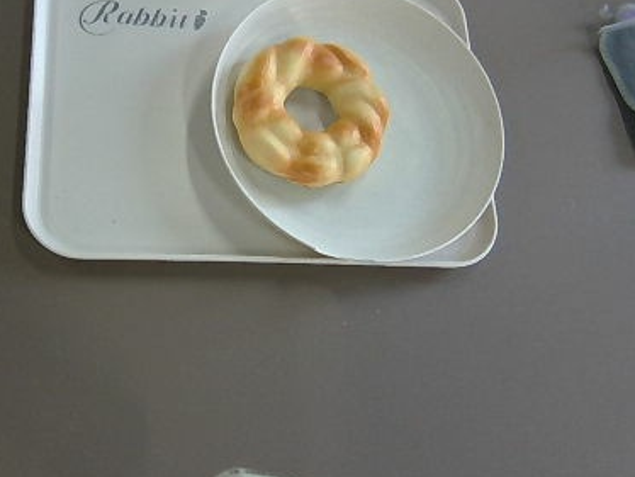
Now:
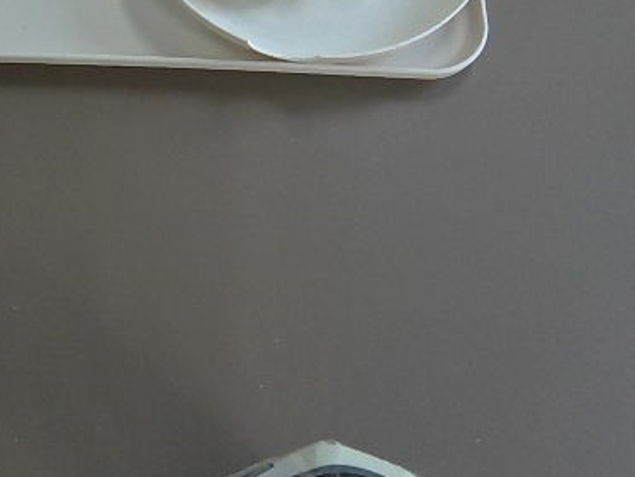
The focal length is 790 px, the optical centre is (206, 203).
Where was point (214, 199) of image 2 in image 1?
[286, 381]
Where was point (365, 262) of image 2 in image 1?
[406, 431]
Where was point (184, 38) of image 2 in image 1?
[250, 229]
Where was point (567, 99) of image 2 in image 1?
[552, 281]
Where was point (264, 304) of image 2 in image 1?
[330, 473]
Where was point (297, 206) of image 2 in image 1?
[352, 384]
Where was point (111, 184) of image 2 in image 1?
[201, 371]
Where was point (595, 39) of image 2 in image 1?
[571, 227]
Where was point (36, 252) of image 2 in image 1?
[145, 436]
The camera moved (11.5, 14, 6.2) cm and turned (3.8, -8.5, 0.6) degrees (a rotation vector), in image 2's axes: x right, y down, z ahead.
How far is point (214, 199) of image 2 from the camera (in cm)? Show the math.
In image 1: (286, 381)
Lens distortion: small
Without the rotation = (286, 381) rotated by (-3.8, 8.5, -0.6) degrees = (412, 441)
Parallax in y = 441 - 199 = 242 px
Pixels from centre = 441 - 203 = 238 px
Depth = (focal length * move down - pixels from centre * move ahead) / parallax = (790 * 14 - 238 * 6.2) / 242 = (11060 - 1475.6) / 242 = 9584.4 / 242 = 39.6 cm
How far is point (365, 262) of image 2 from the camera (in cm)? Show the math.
In image 1: (406, 431)
Lens distortion: small
Without the rotation = (406, 431) rotated by (-3.8, 8.5, -0.6) degrees = (546, 500)
Parallax in y = 500 - 262 = 238 px
Pixels from centre = 500 - 203 = 297 px
Depth = (focal length * move down - pixels from centre * move ahead) / parallax = (790 * 14 - 297 * 6.2) / 238 = (11060 - 1841.4) / 238 = 9218.6 / 238 = 38.7 cm
